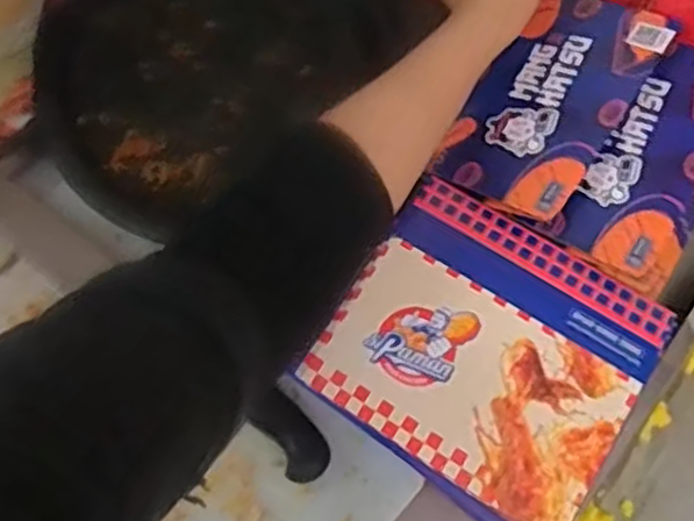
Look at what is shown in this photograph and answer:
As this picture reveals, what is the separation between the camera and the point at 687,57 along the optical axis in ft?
1.848

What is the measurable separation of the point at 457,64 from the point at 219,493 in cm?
32.4

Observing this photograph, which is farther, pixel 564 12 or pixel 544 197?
pixel 564 12

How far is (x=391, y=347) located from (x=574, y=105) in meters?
0.203

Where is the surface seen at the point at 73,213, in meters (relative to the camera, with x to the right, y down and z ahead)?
(-0.219, -0.038, 0.630)

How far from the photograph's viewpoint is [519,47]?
0.575 meters

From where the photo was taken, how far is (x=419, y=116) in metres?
0.476

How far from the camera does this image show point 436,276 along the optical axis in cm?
51.4

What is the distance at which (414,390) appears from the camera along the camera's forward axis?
494mm

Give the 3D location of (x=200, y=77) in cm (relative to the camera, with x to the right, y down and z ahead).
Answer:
(-11.8, -14.7, 63.3)

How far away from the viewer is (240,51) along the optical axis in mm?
640

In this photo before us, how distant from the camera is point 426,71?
487mm

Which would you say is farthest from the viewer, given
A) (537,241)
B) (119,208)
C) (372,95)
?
(119,208)

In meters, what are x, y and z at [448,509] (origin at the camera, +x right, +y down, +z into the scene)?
(0.068, 0.170, 0.564)

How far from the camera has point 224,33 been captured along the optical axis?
2.118 ft

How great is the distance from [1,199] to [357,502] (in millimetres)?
365

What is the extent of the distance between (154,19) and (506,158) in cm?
31.3

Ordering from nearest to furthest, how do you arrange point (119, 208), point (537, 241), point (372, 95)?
point (372, 95) → point (537, 241) → point (119, 208)

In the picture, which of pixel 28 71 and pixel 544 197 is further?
pixel 28 71

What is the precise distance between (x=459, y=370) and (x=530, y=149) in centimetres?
15.3

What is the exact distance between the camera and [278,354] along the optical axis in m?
0.381

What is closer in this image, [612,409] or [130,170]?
[612,409]

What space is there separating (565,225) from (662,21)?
0.521 ft
